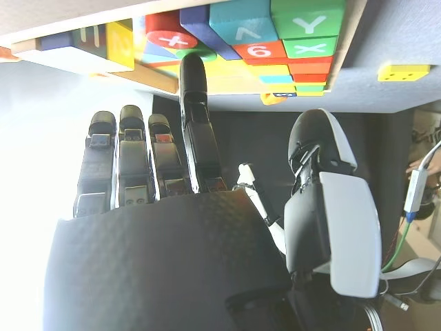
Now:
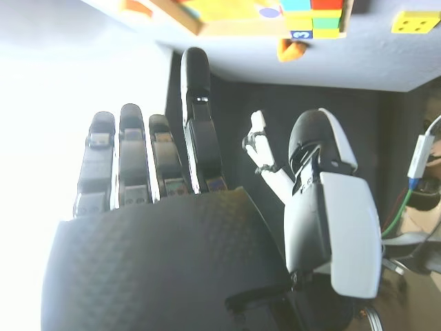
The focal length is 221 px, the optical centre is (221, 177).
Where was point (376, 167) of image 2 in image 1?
[369, 181]
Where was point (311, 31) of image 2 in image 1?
[294, 93]
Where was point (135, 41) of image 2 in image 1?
[112, 92]
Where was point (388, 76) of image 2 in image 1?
[375, 104]
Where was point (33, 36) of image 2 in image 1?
out of view
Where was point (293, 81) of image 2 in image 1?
[279, 109]
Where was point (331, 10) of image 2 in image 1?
[315, 82]
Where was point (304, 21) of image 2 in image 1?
[287, 88]
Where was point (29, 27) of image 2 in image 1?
out of view
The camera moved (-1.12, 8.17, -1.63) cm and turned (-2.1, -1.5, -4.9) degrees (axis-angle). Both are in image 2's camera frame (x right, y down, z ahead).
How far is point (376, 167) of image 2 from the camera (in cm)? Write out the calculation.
Match in image 1: (369, 181)
Lens distortion: too large to triangulate
Depth by eye ≈ 89.6 cm
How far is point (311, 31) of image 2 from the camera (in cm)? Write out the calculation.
Match in image 1: (294, 93)
Lens distortion: too large to triangulate
Depth by eye ≈ 26.3 cm
